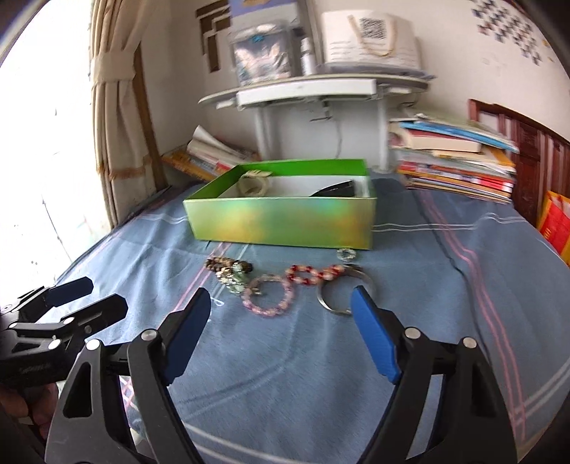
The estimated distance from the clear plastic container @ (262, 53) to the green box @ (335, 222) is 44 cm.
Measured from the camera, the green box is 26 cm away.
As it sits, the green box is 7 cm tall.
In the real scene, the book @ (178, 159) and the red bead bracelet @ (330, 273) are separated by 58 cm, point to point.
